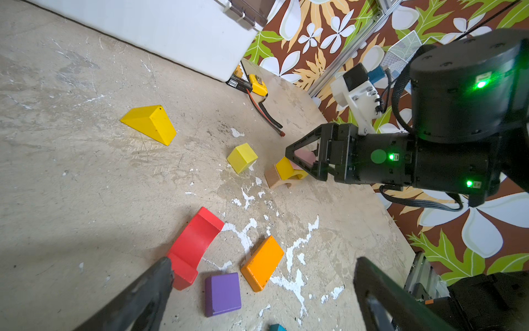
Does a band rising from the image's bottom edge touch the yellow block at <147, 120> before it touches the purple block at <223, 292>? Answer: no
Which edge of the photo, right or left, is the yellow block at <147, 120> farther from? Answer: right
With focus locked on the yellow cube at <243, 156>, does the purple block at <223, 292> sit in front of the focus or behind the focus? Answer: in front of the focus
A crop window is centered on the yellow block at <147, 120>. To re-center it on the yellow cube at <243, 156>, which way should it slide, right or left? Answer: right
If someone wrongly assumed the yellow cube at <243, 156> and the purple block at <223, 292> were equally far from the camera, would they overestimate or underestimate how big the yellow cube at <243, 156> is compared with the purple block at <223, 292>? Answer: underestimate
